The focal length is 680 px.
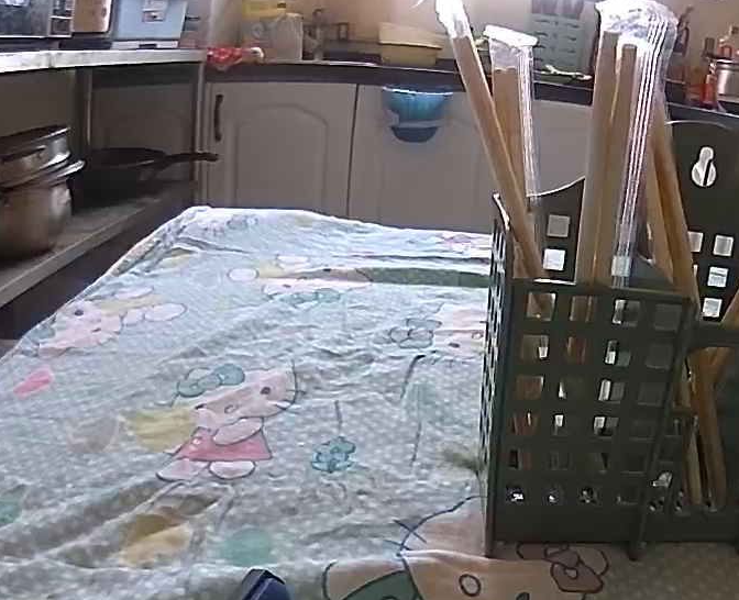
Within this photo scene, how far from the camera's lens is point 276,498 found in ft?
0.887

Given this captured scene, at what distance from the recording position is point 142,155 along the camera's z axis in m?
1.687

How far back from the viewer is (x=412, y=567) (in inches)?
8.95

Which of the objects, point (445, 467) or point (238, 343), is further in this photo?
point (238, 343)

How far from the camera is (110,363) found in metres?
0.389

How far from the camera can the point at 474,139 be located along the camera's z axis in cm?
174.7

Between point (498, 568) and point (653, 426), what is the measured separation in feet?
0.250

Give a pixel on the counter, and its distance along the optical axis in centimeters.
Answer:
[43,400], 34.5 centimeters

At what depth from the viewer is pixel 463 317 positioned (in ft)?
1.535

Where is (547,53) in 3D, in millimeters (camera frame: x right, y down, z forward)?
(549, -845, 2134)

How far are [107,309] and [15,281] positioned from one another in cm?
66.8

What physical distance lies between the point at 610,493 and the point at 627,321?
0.071 meters

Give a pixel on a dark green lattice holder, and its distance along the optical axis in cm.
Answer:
(591, 412), 22.0 cm

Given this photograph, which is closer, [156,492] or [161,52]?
[156,492]

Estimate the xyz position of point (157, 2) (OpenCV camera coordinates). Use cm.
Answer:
(-55.4, -72.3, 150.1)

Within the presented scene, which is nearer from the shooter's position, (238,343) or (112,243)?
(238,343)

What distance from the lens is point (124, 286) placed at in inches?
20.38

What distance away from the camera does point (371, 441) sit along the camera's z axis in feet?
1.032

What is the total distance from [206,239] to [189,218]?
0.058 metres
